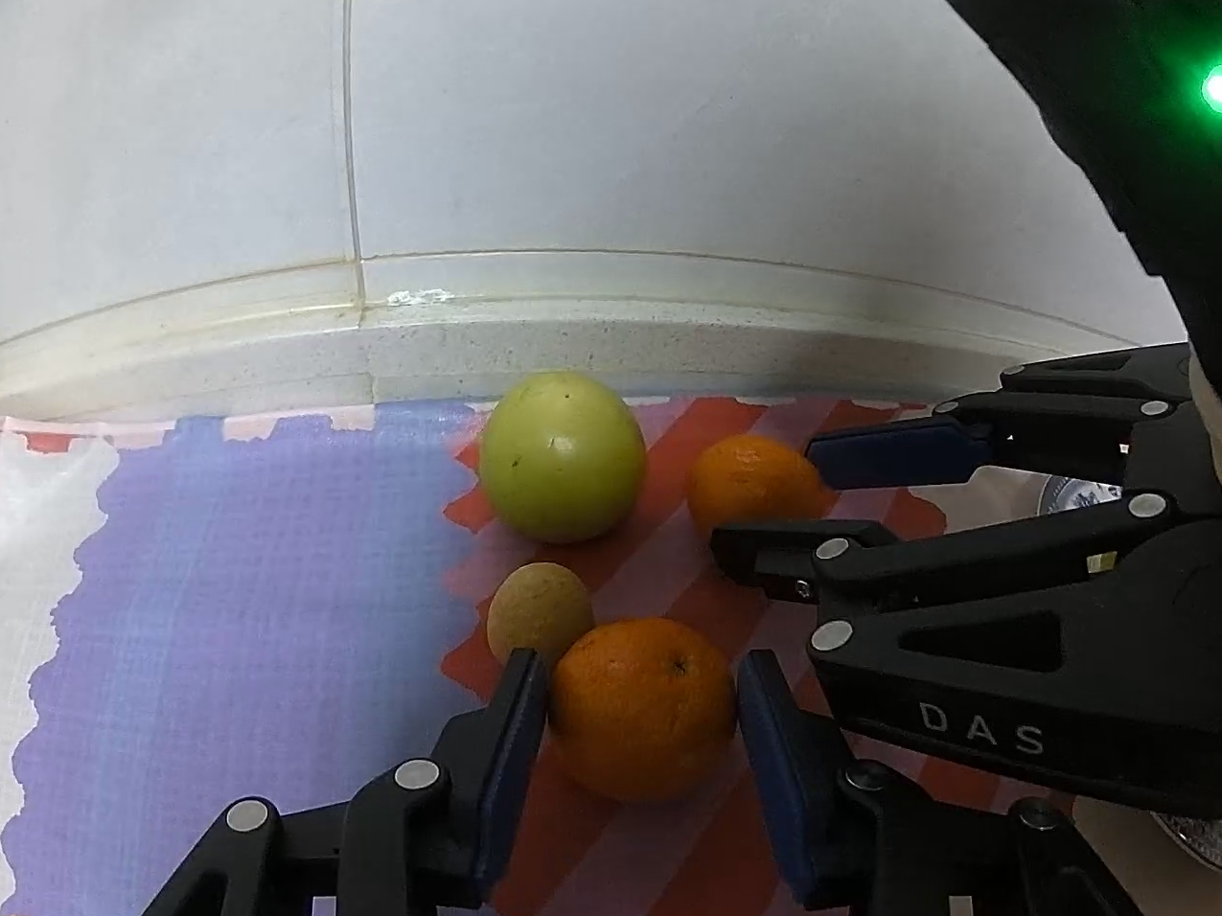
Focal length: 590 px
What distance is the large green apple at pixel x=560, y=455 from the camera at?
Its depth is about 152 millimeters.
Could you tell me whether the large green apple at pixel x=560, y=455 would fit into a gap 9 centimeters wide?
yes
